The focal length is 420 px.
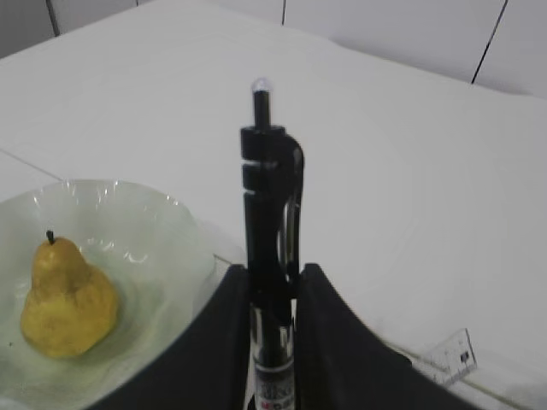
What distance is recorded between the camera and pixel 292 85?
70.7 centimetres

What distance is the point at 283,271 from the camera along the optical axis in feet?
0.357

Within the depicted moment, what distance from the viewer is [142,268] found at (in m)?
0.395

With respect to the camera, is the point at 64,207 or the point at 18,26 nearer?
the point at 64,207

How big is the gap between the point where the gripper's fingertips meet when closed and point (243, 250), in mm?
308

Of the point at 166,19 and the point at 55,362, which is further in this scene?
the point at 166,19

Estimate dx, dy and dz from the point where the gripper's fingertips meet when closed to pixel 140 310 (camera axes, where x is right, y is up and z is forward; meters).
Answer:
(-0.116, -0.081, 0.245)

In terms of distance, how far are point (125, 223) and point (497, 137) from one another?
53.2 cm

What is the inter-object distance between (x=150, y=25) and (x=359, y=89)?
449 mm

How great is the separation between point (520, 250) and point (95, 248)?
43.8 centimetres

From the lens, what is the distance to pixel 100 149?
0.537 meters

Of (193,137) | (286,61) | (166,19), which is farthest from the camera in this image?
(166,19)

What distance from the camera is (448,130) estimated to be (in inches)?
24.92

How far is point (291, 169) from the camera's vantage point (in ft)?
0.335

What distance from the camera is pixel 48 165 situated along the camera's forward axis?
19.86 inches

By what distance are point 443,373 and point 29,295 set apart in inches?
11.03

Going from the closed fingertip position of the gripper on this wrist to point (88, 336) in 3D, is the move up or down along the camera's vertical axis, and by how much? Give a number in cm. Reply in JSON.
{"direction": "down", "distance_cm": 8.3}

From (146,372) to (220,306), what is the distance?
2.5 centimetres

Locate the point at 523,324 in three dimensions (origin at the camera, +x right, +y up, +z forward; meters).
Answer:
(0.225, -0.123, 0.383)

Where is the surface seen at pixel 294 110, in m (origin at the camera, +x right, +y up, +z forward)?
(0.029, 0.120, 0.645)

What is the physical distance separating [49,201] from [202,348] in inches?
14.76

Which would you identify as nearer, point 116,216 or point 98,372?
point 98,372

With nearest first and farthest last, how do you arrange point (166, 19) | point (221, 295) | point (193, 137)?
point (221, 295) < point (193, 137) < point (166, 19)

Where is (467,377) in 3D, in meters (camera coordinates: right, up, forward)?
(0.156, -0.153, 0.342)

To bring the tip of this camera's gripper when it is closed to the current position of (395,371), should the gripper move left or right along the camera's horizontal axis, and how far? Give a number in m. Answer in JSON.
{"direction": "right", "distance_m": 0.021}

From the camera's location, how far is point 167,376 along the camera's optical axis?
6.8 centimetres

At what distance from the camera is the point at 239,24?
0.890 meters
